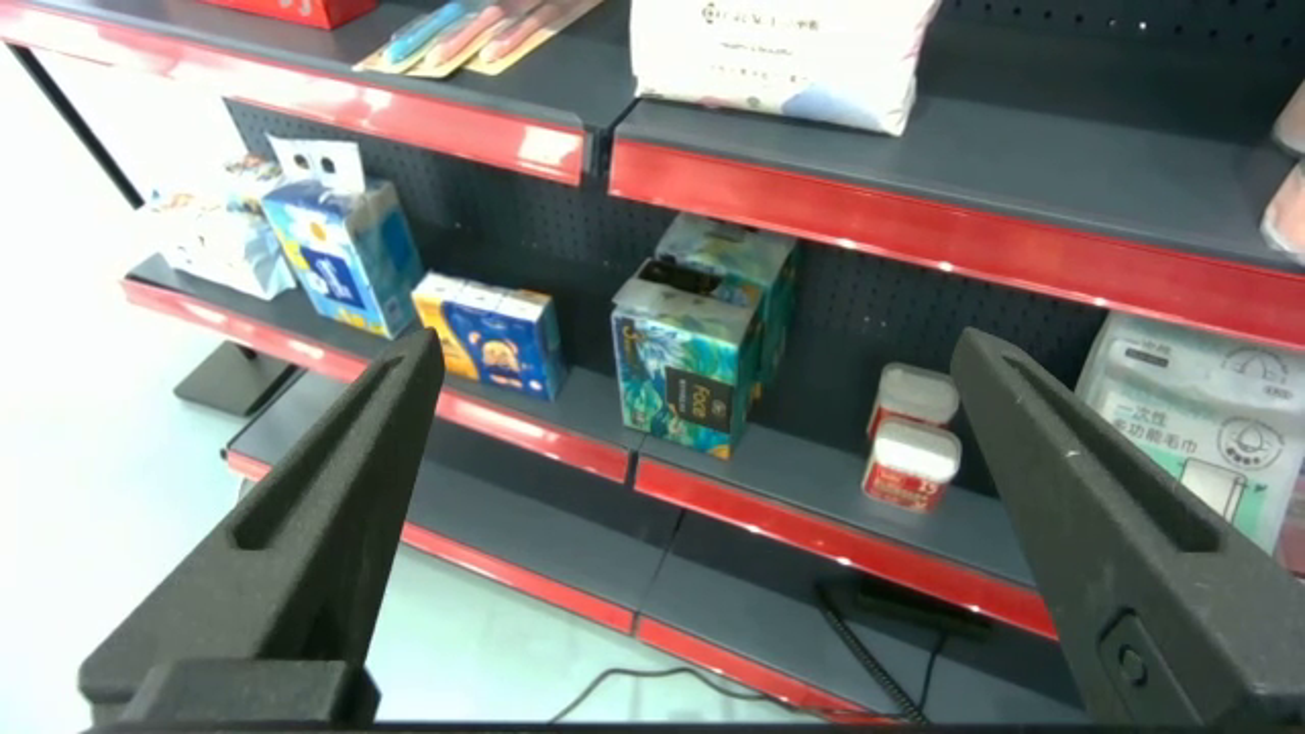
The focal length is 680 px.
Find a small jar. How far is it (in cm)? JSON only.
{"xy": [912, 467], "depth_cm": 66.0}
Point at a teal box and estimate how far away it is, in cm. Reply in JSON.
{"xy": [341, 231], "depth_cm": 73.3}
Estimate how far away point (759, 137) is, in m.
0.457
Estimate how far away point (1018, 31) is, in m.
0.563
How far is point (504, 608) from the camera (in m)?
1.105
